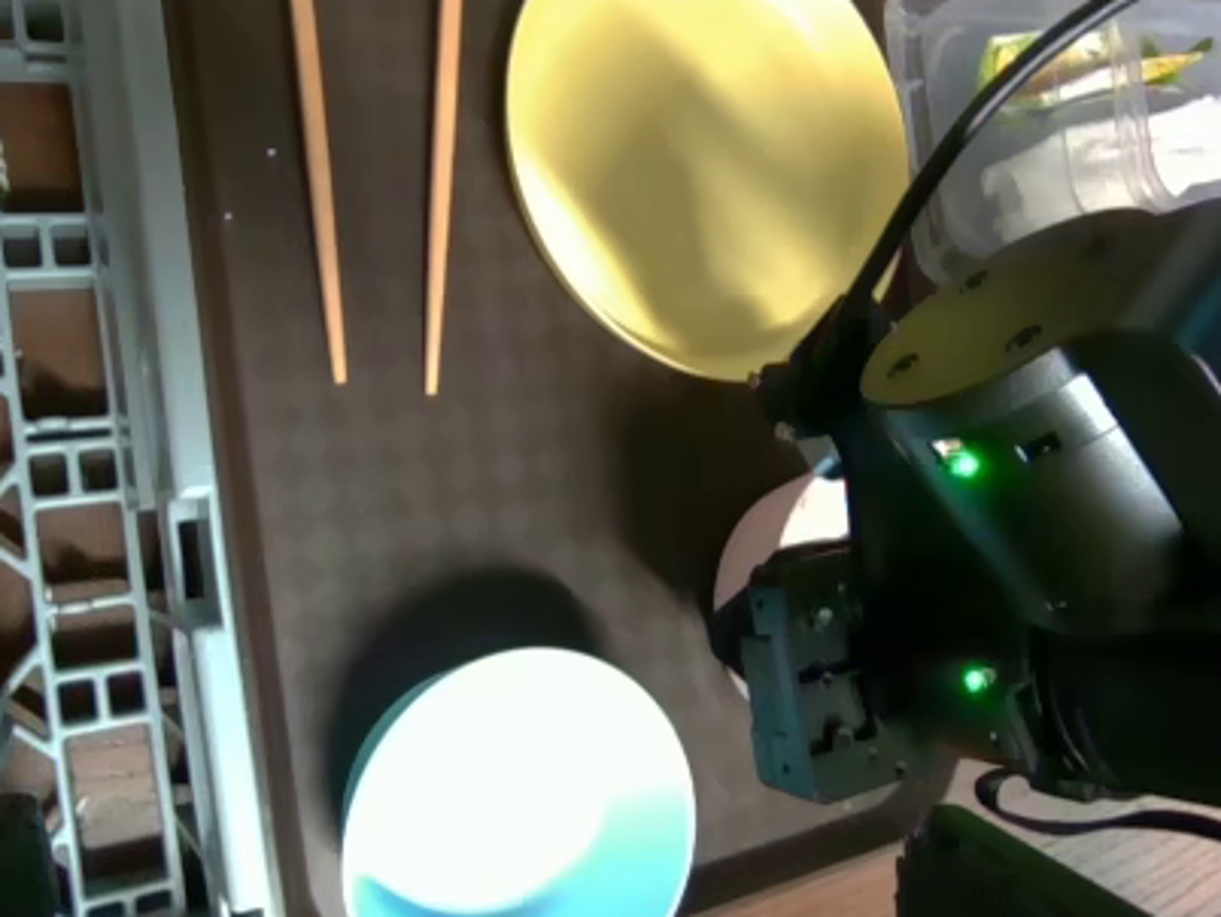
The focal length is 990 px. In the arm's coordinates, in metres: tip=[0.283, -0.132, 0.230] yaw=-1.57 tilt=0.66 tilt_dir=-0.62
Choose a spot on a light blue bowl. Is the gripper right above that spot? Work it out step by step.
Light blue bowl: pixel (517, 845)
Where the gripper would land: (223, 686)
Offset right in the picture ≈ 0.120 m
Offset up in the picture ≈ -0.071 m
Picture right, in the arm's axes = (cos(yaw), sin(yaw)) = (cos(-1.57), sin(-1.57)) = (0.001, -1.000)
Picture up, in the arm's axes = (-sin(yaw), cos(yaw)) = (1.000, 0.001)
Move = offset right × picture right + offset up × picture up = 0.120 × (0.001, -1.000) + (-0.071) × (1.000, 0.001) = (-0.071, -0.120) m
Target = tip + move = (0.283, -0.132) + (-0.071, -0.120) = (0.212, -0.252) m
Length of the move = √((-0.071)² + (-0.120)²) = 0.139 m
Lined up (within 0.02 m)? 0.139 ≥ 0.02, so no
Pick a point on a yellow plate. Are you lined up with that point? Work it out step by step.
Yellow plate: pixel (706, 135)
Where the gripper would land: (223, 686)
Offset right in the picture ≈ 0.198 m
Offset up in the picture ≈ 0.200 m
Picture right, in the arm's axes = (cos(yaw), sin(yaw)) = (cos(-1.57), sin(-1.57)) = (0.001, -1.000)
Picture up, in the arm's axes = (-sin(yaw), cos(yaw)) = (1.000, 0.001)
Move = offset right × picture right + offset up × picture up = 0.198 × (0.001, -1.000) + 0.200 × (1.000, 0.001) = (0.200, -0.198) m
Target = tip + move = (0.283, -0.132) + (0.200, -0.198) = (0.483, -0.330) m
Length of the move = √(0.200² + (-0.198)²) = 0.281 m
Lined up (within 0.02 m)? 0.281 ≥ 0.02, so no
